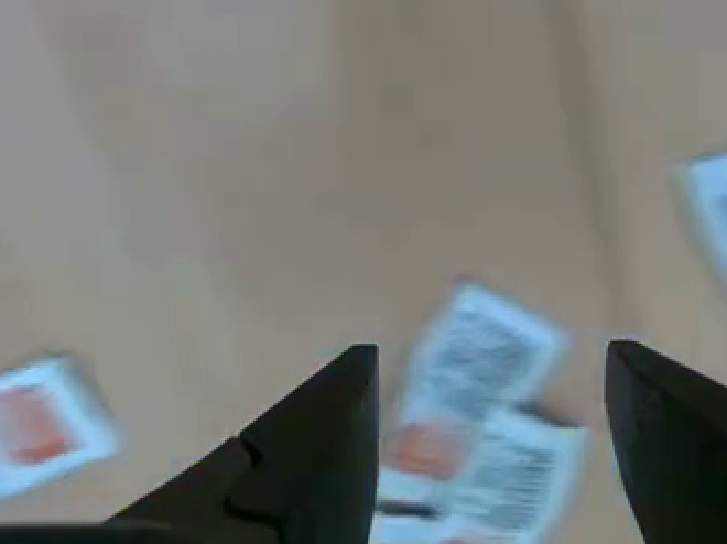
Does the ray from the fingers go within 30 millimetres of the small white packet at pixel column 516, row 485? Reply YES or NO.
NO
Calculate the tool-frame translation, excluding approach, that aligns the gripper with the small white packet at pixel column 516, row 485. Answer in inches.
Go 0.6 inches to the right and 2.8 inches down.
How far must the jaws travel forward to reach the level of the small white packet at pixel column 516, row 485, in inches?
Something like 2.3 inches.
